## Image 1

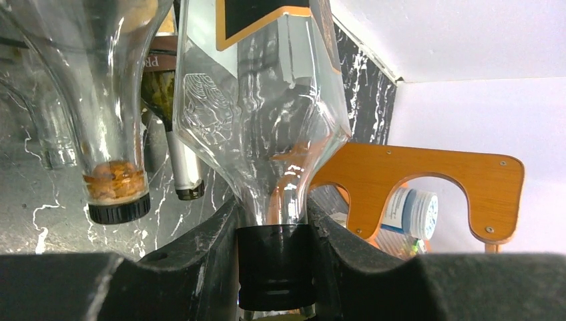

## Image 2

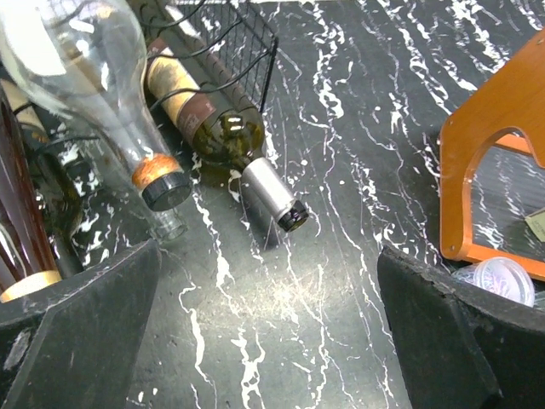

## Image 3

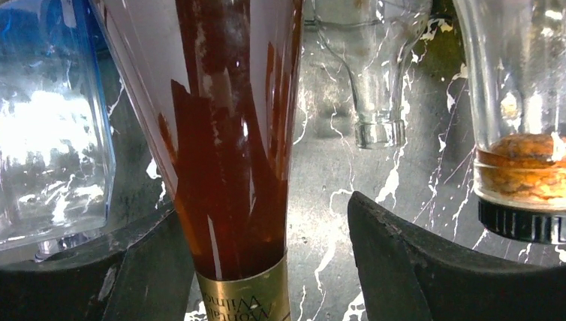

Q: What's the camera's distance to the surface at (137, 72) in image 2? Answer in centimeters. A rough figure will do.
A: 24 cm.
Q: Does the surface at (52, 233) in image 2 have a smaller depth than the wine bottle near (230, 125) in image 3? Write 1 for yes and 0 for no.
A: 0
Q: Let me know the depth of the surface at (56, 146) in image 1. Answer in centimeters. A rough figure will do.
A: 21 cm.
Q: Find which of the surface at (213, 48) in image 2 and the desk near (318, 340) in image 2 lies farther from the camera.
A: The surface at (213, 48) in image 2.
